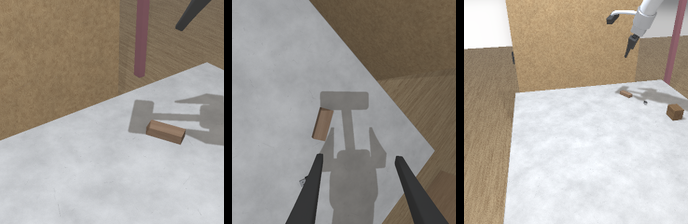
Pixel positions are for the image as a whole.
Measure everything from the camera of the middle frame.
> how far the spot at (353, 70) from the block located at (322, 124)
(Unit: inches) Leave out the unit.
5.1
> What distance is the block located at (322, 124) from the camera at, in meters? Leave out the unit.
0.352
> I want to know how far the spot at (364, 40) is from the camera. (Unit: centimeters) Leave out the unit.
97.2
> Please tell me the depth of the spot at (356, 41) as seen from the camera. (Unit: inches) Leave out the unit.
40.9
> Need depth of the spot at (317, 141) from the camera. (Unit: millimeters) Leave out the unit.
367
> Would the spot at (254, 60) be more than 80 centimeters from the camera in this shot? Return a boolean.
false
